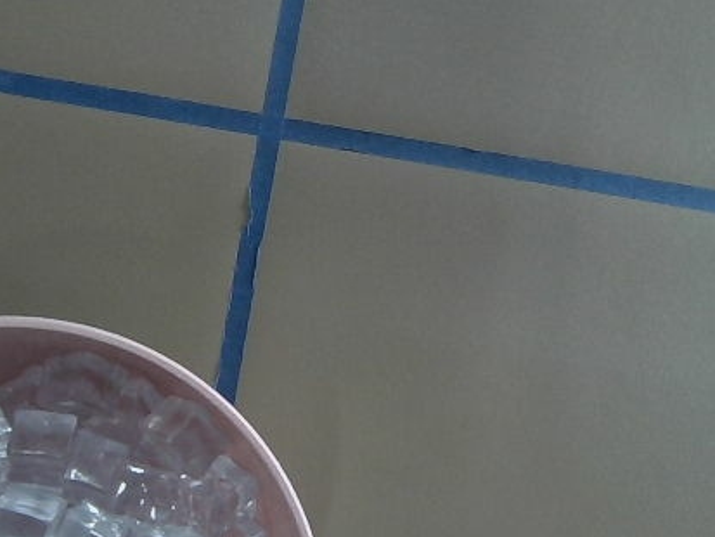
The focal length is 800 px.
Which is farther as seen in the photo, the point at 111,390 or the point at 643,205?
the point at 643,205

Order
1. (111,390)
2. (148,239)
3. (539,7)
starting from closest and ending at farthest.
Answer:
1. (111,390)
2. (148,239)
3. (539,7)

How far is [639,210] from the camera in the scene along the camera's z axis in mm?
370

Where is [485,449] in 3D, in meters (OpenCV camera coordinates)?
(0.057, 0.080, 0.356)

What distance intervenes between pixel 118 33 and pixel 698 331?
0.955 feet

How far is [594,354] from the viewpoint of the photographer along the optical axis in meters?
0.364

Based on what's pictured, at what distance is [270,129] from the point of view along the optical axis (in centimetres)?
35.7

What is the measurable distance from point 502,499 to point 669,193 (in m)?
0.156

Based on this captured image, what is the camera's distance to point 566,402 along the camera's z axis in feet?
1.184

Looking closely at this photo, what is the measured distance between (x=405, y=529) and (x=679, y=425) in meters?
0.131

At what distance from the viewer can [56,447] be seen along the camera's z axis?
0.288 m

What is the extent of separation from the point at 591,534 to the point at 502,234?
13.8 cm

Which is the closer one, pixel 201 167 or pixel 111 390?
pixel 111 390

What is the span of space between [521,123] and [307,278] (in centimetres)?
11.9

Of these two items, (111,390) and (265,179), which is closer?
(111,390)

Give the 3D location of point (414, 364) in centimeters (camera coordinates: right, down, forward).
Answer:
(2.5, 4.3, 35.6)

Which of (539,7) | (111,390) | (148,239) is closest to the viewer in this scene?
(111,390)

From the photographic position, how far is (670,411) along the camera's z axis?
0.365 m

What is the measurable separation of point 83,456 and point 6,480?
0.029 m

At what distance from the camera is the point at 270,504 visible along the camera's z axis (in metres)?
0.293

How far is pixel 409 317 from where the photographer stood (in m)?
0.357

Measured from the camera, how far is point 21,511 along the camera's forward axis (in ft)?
0.913

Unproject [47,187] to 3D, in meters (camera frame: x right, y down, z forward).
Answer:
(-0.136, -0.036, 0.346)
